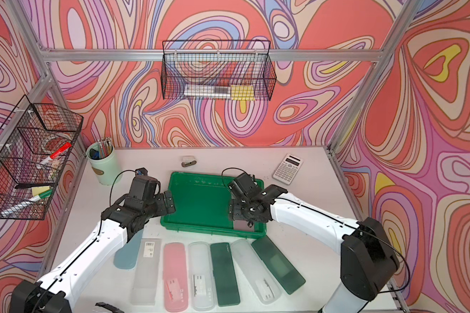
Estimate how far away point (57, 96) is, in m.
1.008
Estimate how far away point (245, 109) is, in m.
1.121
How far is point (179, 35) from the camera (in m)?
0.892
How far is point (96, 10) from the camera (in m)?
0.827
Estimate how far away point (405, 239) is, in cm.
84.0
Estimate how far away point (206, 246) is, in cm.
90.7
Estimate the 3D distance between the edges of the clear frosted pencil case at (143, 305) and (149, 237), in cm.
20.9
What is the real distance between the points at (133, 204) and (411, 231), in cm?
85.4
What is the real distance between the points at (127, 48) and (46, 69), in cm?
29.6
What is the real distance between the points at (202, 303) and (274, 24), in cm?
92.9
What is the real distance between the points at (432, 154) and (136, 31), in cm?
97.8
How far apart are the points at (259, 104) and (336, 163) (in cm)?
48.3
